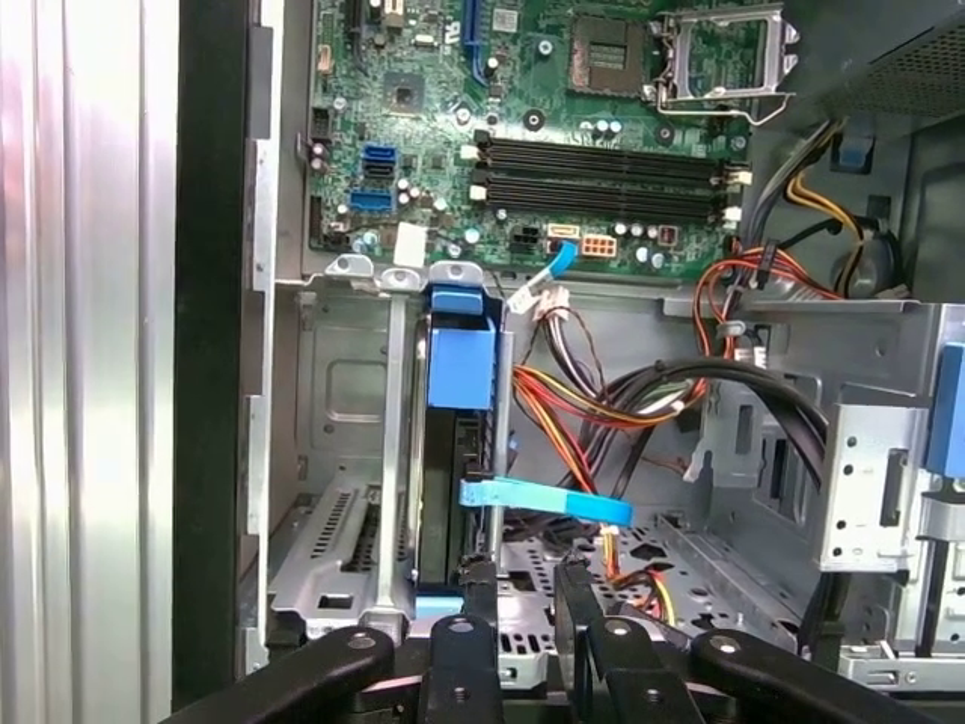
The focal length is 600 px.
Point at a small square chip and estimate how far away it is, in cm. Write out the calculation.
Location: (608, 46)
Endpoints: (570, 55), (642, 57)
Apparent span = sqrt((642 - 570)**2 + (57 - 55)**2) = 72 px
Actual span ~ 4.1 cm
Depth = focal length * actual span / apparent span = 600 * 4.1 / 72 = 34.2 cm
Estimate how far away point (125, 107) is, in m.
0.33
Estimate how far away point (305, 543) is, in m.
0.26
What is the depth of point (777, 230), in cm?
36.0
